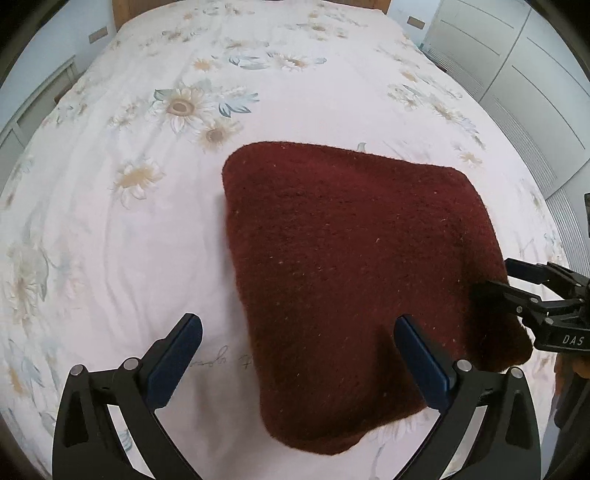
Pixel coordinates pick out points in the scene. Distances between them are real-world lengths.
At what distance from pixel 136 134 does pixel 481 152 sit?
632 millimetres

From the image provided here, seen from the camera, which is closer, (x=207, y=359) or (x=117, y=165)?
(x=207, y=359)

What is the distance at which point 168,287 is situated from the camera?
179mm

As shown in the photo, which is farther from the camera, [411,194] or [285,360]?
[411,194]

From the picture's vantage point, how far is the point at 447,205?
0.527ft

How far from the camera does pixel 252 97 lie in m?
0.292

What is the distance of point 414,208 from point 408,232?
0.97 inches

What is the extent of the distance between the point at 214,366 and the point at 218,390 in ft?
0.070

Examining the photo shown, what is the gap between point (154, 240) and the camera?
19.2cm

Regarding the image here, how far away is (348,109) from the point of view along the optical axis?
0.305 meters

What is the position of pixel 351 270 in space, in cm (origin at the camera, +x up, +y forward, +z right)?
(-1.3, 13.2, 3.2)

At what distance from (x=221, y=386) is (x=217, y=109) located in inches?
13.46

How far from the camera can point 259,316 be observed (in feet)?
0.397

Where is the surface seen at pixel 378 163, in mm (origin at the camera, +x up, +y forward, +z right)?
(70, 173, 67)

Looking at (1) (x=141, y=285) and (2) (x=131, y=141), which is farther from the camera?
(2) (x=131, y=141)

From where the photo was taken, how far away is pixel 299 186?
0.482ft

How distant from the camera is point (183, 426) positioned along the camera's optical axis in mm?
136
